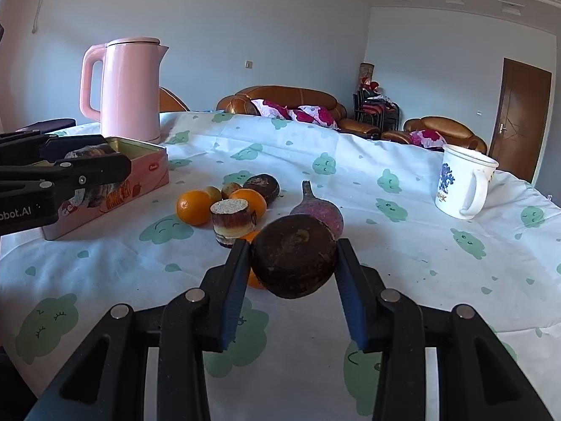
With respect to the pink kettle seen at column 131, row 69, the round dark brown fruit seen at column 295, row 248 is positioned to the right in the frame.
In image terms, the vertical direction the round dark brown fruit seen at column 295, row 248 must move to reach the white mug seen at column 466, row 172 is up.
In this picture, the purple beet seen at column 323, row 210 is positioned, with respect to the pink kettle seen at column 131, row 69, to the right.
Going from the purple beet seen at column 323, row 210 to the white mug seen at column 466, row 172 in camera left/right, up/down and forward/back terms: 21.9 cm to the right, 3.6 cm up and 8.8 cm forward.
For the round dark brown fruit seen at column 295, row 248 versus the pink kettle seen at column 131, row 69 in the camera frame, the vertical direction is down.
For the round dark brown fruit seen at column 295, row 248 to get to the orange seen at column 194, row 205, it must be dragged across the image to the left.
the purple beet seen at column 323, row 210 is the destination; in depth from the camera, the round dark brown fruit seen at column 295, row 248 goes farther
